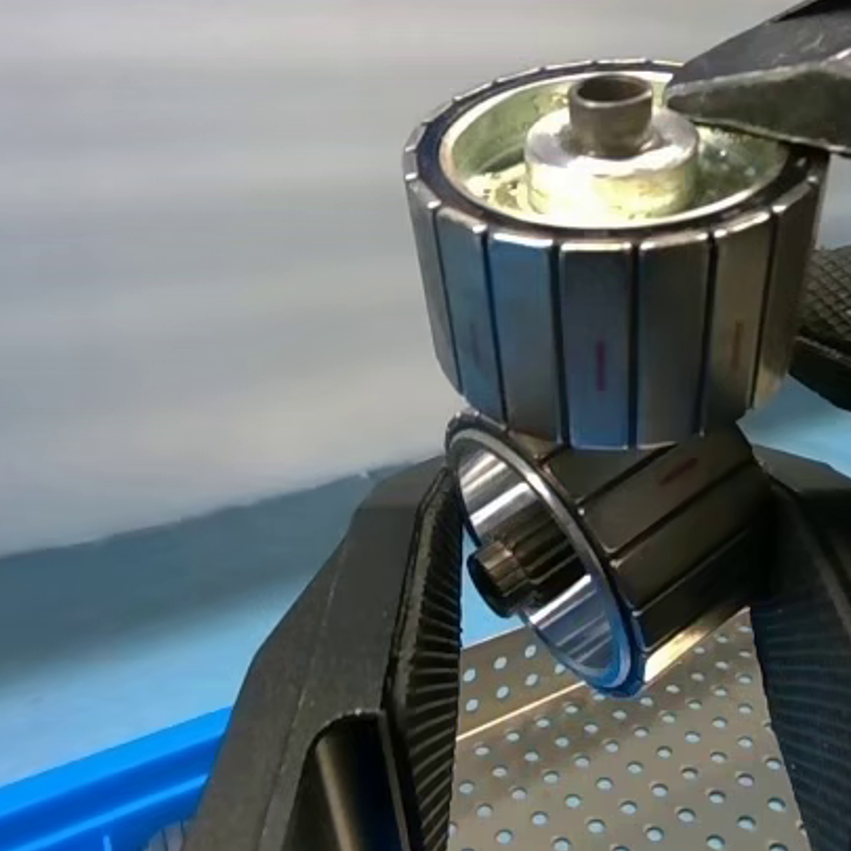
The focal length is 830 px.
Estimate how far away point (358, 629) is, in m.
0.067
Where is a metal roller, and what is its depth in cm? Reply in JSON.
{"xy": [616, 246], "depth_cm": 6.4}
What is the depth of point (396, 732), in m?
0.062
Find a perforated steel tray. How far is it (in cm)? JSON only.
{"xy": [570, 772], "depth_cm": 32.6}
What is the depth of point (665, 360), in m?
0.072
